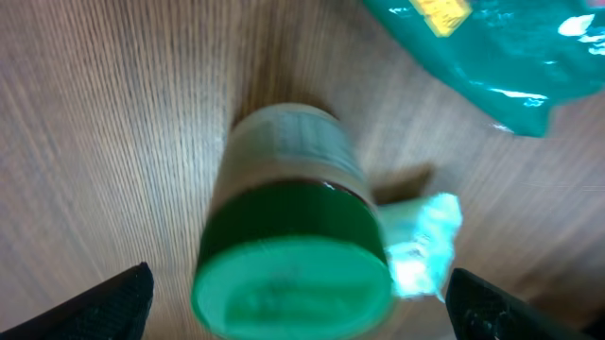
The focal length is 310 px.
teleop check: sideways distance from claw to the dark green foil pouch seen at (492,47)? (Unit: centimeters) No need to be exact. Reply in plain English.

My estimate is 8 centimetres right.

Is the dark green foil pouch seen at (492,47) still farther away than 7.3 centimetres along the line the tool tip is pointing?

no

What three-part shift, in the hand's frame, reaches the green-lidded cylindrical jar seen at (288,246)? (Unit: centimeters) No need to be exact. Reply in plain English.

I'd say 0 centimetres left, 2 centimetres up and 1 centimetre back.

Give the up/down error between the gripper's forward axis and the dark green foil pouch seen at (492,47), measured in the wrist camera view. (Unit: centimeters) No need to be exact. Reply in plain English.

You need 6 centimetres up.

